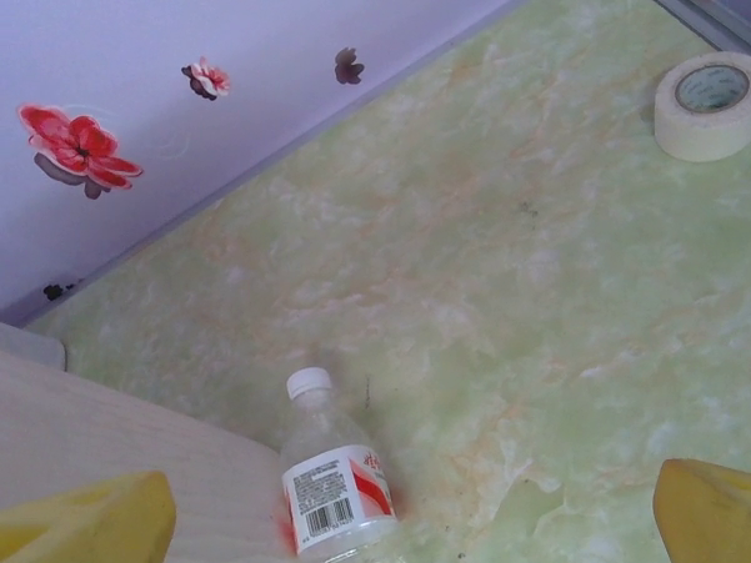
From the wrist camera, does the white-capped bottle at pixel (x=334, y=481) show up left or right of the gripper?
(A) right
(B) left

(B)

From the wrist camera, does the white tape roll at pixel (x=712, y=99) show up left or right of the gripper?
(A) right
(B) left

(A)

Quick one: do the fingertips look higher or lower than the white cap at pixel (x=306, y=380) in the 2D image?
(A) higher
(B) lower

(B)

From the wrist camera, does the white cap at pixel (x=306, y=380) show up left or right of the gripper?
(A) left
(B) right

(A)

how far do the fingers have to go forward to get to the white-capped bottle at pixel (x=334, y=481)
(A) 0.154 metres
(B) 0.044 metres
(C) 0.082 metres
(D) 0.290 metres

(A)

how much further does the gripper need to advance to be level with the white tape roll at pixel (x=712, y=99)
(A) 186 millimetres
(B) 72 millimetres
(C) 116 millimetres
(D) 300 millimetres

(D)

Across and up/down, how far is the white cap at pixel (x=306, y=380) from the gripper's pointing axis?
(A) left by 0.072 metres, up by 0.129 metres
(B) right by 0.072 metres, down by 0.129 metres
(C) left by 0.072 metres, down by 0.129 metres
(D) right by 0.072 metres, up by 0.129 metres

(C)

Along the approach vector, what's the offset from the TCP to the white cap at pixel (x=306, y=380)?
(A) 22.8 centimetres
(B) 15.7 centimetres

(A)

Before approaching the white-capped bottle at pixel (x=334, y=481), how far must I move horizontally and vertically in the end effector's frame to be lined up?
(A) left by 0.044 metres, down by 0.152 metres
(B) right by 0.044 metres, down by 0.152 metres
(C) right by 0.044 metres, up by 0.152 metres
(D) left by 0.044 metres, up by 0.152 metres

(A)

